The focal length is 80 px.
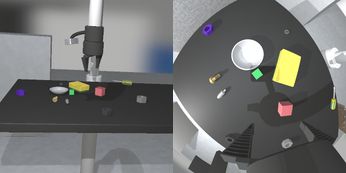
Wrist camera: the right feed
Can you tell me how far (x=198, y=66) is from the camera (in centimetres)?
19.3

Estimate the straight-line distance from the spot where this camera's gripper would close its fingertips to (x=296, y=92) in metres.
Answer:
0.151

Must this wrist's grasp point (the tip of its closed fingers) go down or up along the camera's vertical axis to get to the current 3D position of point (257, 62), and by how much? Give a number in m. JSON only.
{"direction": "up", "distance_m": 0.124}

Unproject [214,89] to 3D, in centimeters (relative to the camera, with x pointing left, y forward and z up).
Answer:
(13.2, 20.9, -0.8)

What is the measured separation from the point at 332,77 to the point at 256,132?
67.80 inches

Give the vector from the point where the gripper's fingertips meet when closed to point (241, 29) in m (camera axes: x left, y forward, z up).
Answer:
(0.082, 0.073, 0.229)

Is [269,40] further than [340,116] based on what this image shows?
No

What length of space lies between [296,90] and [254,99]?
13.1 centimetres

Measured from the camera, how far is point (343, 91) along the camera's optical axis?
120.0 cm

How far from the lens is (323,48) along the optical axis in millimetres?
987

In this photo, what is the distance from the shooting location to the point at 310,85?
229 mm

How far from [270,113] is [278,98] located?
0.178ft

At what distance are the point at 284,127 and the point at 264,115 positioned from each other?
9.2cm

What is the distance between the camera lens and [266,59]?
206 mm

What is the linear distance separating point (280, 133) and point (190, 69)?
0.389m

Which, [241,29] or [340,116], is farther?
[340,116]

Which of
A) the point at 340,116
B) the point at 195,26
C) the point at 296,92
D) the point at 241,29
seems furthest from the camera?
the point at 340,116

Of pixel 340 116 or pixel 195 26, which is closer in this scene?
pixel 195 26

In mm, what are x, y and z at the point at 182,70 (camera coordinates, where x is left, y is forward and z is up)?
(279, 187, 59)

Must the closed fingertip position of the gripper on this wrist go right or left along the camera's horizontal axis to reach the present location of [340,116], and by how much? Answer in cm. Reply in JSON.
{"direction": "right", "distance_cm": 139.4}

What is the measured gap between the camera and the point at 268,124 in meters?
0.242

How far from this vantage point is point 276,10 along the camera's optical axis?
17.7 centimetres

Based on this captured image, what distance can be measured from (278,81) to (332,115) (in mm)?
380

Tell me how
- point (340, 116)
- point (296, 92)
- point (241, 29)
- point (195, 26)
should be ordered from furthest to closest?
point (340, 116) → point (195, 26) → point (296, 92) → point (241, 29)

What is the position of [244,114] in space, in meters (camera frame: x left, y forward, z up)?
(0.044, 0.229, -0.085)

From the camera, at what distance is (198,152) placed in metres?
1.221

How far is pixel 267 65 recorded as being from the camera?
8.24 inches
